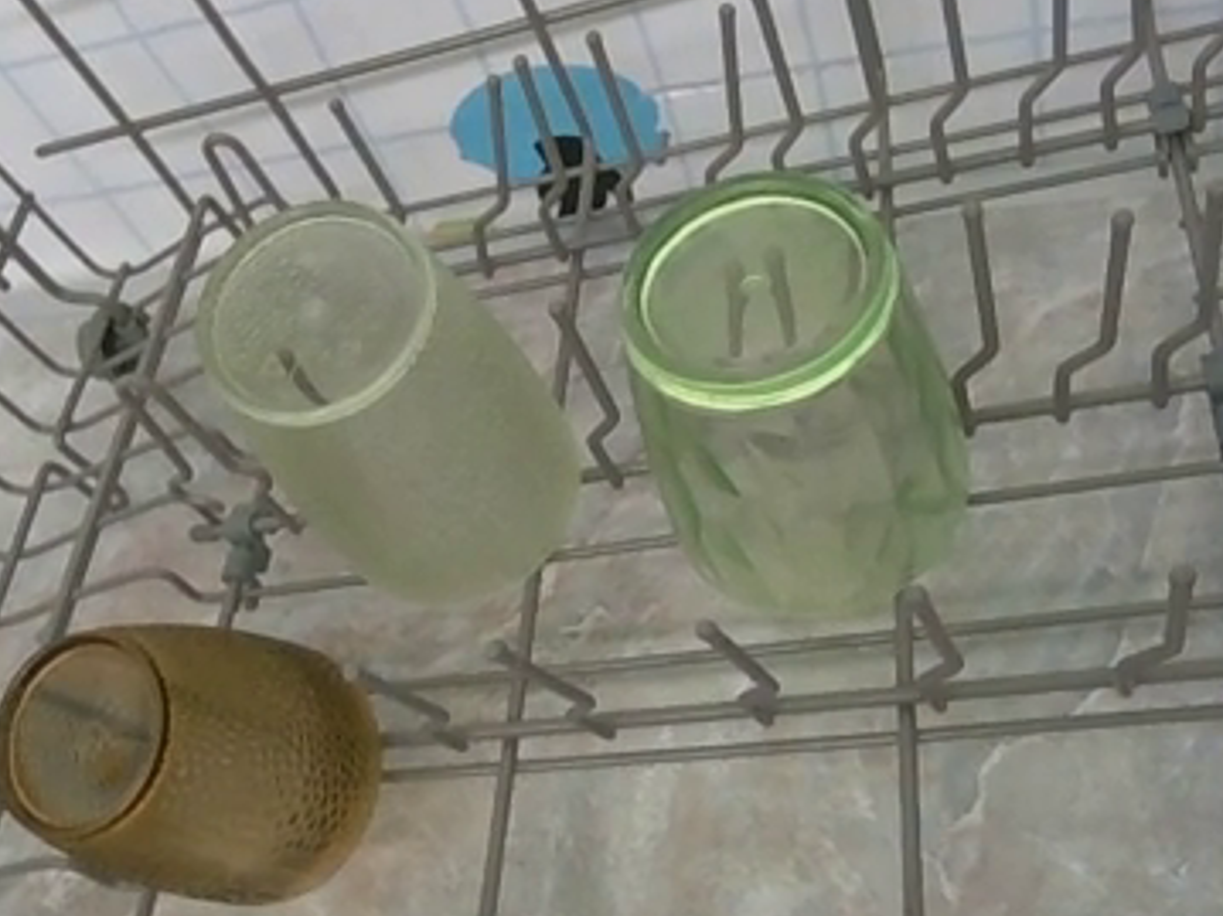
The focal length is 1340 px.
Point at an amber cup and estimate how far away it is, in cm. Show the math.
Position in the image: (189, 764)
Edges: (164, 890), (210, 628)
Size in pixels = sqrt((210 - 164)^2 + (890 - 628)^2) = 266 px
True size ≈ 6.5 cm
Distance from the camera = focal length * true size / size in pixels = 1340 * 6.5 / 266 = 32.7 cm
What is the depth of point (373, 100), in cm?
54.3
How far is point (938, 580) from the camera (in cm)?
39.0
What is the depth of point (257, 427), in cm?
30.4
